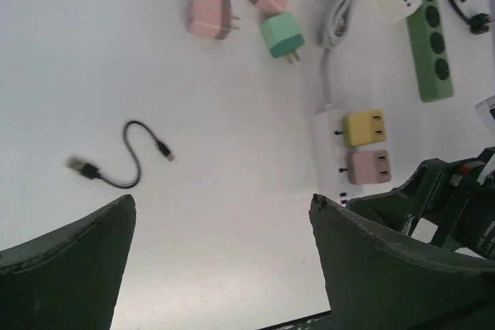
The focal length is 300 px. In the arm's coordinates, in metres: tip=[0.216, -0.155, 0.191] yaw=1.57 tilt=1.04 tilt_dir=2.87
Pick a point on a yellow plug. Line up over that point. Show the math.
Yellow plug: at (364, 127)
Spot straight below the gripper: (153, 199)
Offset right in the image ≈ 0.238 m
Offset up in the image ≈ 0.083 m
Image right, in the arm's axes = (cos(yaw), sin(yaw)) = (cos(1.57), sin(1.57)) = (0.001, 1.000)
Image up, in the arm's axes = (-sin(yaw), cos(yaw)) = (-1.000, 0.001)
Move = offset right * image right + offset up * image up = 0.238 * (0.001, 1.000) + 0.083 * (-1.000, 0.001) = (-0.083, 0.238) m
Target = tip + move = (0.216, -0.155) + (-0.083, 0.238) = (0.133, 0.083) m
Length of the move = sqrt((-0.083)^2 + 0.238^2) = 0.252 m
Already lined up (within 0.02 m)? 0.252 >= 0.02, so no
